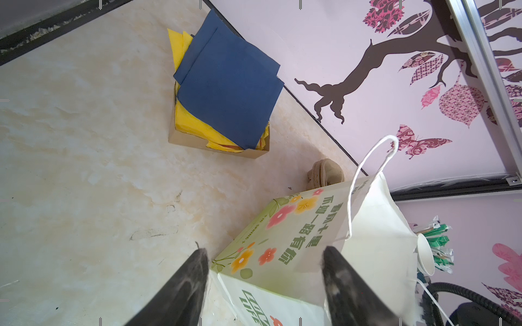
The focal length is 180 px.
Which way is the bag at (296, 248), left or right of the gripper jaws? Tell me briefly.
With the gripper as reference, the bag at (296, 248) sits to the right.

